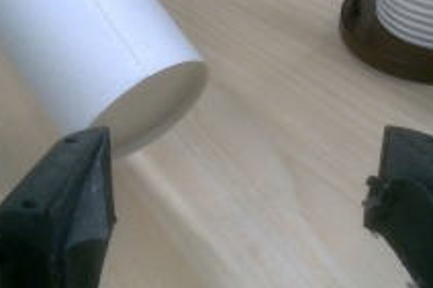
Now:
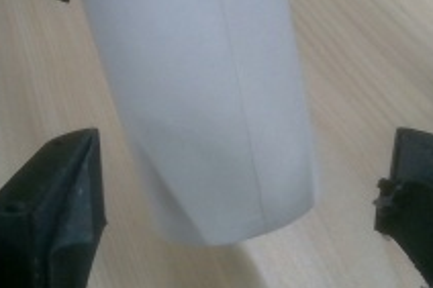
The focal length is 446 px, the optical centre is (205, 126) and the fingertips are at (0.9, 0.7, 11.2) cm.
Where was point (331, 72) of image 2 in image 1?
[223, 46]
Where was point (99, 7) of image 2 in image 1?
out of view
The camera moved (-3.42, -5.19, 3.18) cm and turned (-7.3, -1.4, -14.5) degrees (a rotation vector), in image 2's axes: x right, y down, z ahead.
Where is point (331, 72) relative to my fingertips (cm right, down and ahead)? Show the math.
Same point in image 1: (223, 46)
Lens distortion: small
With the camera's turn undone = (223, 46) rotated by (7.3, 1.4, 14.5) degrees = (262, -5)
Parallax in y = -5 - 72 = -77 px
Pixels from centre = -5 - 126 = -131 px
Depth = (focal length * move down - pixels from centre * move ahead) / parallax = (446 * (-5.19) - (-131) * 3.18) / (-77) = (-2314.74 - (-416.58)) / (-77) = -1898.16 / (-77) = 24.7 cm
Right of the camera = (x - centre x) * depth / focal length = (331 - 205) * 24.7 / 446 = 7.0 cm
Down from the camera = (y - centre y) * depth / focal length = (72 - 126) * 24.7 / 446 = -3.0 cm
Offset = (right, down, depth) - fingertips = (7.0, -3.0, 24.7) - (0.9, 0.7, 11.2) = (6.1, -3.7, 13.5) cm
Between the fingers? no
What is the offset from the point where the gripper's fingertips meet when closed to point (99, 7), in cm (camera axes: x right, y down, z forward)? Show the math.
Same point in image 1: out of view, so can't triangulate
Estimated depth ≈ 10.4 cm
Right of the camera = (x - centre x) * depth / focal length = (99 - 205) * 10.4 / 446 = -2.5 cm
Down from the camera = (y - centre y) * depth / focal length = (7 - 126) * 10.4 / 446 = -2.8 cm
Offset = (right, down, depth) - fingertips = (-2.5, -2.8, 10.4) - (0.9, 0.7, 11.2) = (-3.4, -3.5, -0.8) cm
Between the fingers? no
